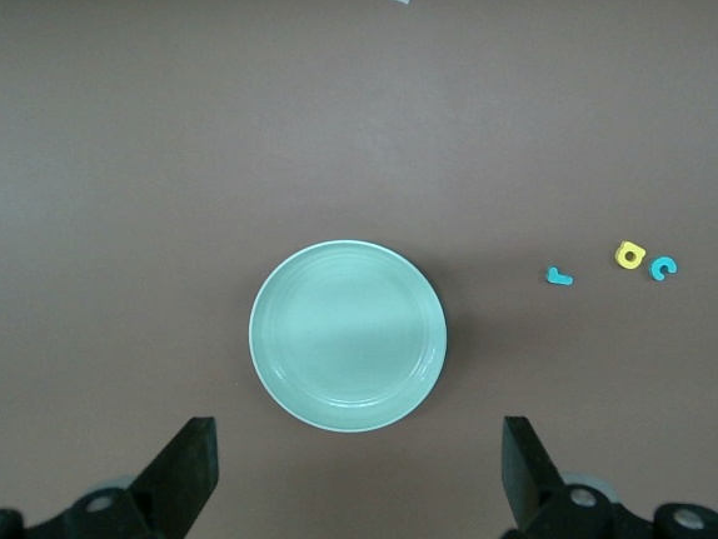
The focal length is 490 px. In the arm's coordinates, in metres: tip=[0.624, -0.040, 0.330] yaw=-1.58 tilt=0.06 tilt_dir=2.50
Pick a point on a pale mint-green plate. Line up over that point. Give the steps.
Pale mint-green plate: pixel (347, 327)
Spot straight below the gripper: (392, 263)
Offset right in the image ~ -0.048 m
Offset up in the image ~ -0.068 m
Image right, in the arm's axes = (cos(yaw), sin(yaw)) = (cos(-1.58), sin(-1.58)) = (-0.009, -1.000)
Image up, in the arm's axes = (-sin(yaw), cos(yaw)) = (1.000, -0.009)
Move = offset right * image right + offset up * image up = -0.048 * (-0.009, -1.000) + (-0.068) * (1.000, -0.009) = (-0.068, 0.049) m
Target = tip + move = (0.624, -0.040) + (-0.068, 0.049) = (0.556, 0.009) m
Length of the move = sqrt((-0.068)**2 + 0.049**2) = 0.084 m
Already lined up (within 0.02 m)? 0.084 >= 0.02, so no
